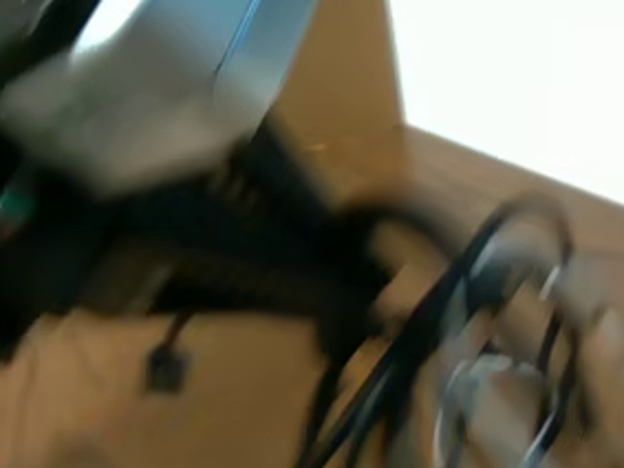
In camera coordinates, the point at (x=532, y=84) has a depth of 80 cm.
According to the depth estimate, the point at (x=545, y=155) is 81 cm from the camera.
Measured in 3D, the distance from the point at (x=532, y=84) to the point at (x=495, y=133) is 11 cm.
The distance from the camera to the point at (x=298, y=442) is 49 cm.
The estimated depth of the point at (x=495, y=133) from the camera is 90 cm.
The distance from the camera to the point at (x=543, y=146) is 81 cm.
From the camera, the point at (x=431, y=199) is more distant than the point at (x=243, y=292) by 66 cm.
